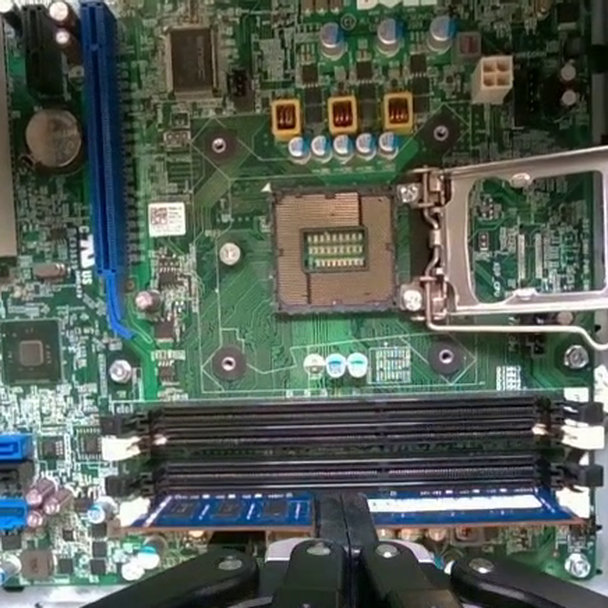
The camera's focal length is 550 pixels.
**Question:** Someone behind the camera has a finger on the ram at x=233, y=508. Should I tell them to slide it left or right to reach the CPU socket at x=336, y=250? Return JSON.
**Answer:** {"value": "right"}

**Question:** Which would a vertical shutter slit moving right-to-left across the frame expose first, the ram at x=233, y=508 or the white end clips at x=573, y=434? Return JSON.
**Answer:** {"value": "the white end clips"}

**Question:** Of two statements, 'the white end clips at x=573, y=434 is left of the centre' and 'the white end clips at x=573, y=434 is right of the centre', which is false, the first or the second? Return JSON.
**Answer:** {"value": "the first"}

**Question:** With the camera turning rightward, would whatever is at the centre of the current view leave the shot earlier or later than the green motherboard at x=204, y=335? Return JSON.
**Answer:** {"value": "later"}

